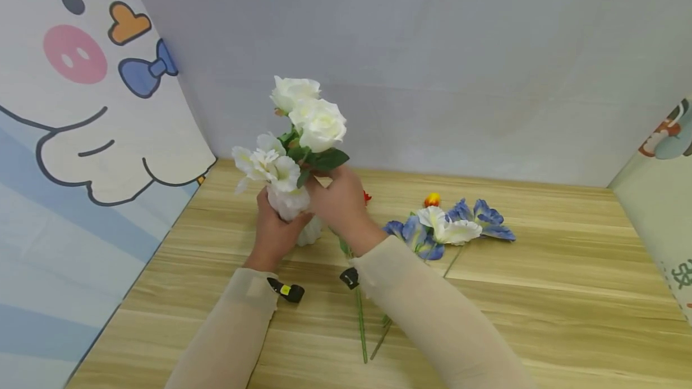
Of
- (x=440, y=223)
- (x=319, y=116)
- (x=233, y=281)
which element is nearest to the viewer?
(x=319, y=116)

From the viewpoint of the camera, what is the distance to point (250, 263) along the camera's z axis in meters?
0.481

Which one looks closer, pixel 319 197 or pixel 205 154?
pixel 319 197

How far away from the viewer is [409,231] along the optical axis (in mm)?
555

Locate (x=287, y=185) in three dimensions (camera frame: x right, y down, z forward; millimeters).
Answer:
(-88, -15, 432)

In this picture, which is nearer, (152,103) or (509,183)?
(152,103)

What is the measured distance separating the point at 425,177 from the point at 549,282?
348 mm

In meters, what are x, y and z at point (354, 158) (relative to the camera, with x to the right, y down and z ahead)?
(0.021, -0.103, 0.729)

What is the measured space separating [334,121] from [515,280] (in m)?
0.475

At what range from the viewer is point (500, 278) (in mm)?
534

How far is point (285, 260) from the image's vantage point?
583 mm

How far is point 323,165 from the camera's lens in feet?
1.215

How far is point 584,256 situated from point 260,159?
64.7 cm

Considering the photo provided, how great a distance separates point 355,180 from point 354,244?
0.094 metres

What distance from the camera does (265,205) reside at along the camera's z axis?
502 mm

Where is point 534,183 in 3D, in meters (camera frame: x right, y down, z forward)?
(0.459, -0.029, 0.682)

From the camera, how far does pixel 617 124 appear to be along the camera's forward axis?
0.568 meters

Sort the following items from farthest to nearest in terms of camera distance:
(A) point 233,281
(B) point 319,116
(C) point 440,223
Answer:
(C) point 440,223 → (A) point 233,281 → (B) point 319,116

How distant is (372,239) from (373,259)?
0.030 meters

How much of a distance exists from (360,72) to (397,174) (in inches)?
10.55

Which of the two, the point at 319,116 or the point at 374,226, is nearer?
the point at 319,116

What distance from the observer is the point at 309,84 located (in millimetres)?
403

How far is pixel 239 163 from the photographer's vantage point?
46.3 cm
